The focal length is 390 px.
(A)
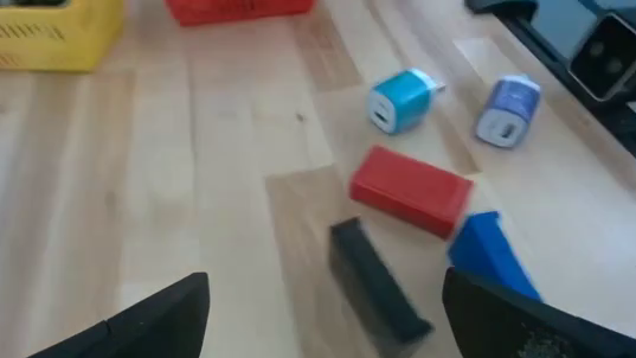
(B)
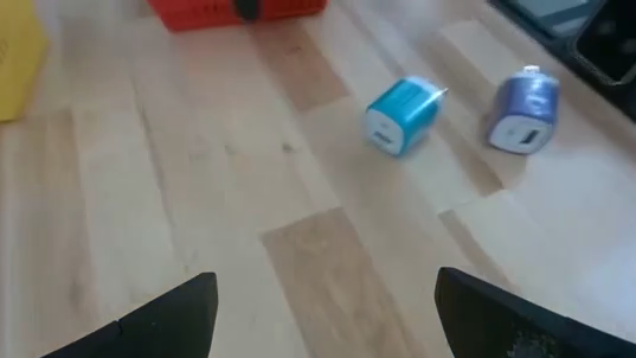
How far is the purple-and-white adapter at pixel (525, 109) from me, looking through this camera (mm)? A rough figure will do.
199
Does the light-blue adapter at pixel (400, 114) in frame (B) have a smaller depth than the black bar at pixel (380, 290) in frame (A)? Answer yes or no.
no
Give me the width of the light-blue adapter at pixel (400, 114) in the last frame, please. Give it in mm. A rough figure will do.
44
